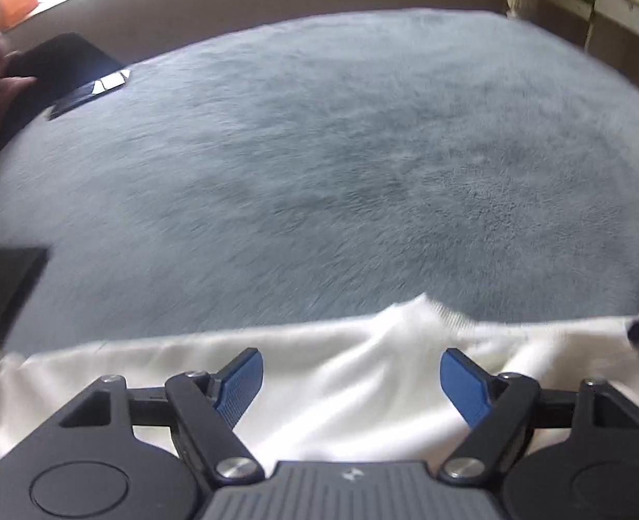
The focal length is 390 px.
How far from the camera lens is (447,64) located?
530mm

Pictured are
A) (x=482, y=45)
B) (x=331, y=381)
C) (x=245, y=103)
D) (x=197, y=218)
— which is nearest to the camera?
(x=331, y=381)

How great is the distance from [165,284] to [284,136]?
0.210m

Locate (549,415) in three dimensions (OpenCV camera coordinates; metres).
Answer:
(0.060, 0.041, 0.083)

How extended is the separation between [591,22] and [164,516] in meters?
1.620

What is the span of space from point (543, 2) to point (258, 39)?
48.51 inches

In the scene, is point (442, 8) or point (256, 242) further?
point (442, 8)

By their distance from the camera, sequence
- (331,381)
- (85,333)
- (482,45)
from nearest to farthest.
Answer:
(331,381)
(85,333)
(482,45)

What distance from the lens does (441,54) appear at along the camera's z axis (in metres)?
0.557

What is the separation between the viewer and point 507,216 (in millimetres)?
312

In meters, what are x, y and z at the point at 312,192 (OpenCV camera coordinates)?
(-0.007, -0.059, 0.341)

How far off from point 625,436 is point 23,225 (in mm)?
521

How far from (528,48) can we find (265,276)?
2.296ft

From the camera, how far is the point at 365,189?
0.342m

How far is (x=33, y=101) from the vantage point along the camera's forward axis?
0.588 metres

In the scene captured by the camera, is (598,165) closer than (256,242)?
No

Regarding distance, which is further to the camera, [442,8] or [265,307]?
[442,8]

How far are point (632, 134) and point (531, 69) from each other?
0.209m

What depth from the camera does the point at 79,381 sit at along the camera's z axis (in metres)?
0.232

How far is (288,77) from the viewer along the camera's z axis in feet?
1.672

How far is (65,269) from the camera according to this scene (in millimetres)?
305

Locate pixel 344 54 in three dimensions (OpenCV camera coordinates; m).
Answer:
(0.034, -0.325, 0.555)

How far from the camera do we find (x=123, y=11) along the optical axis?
1.023m
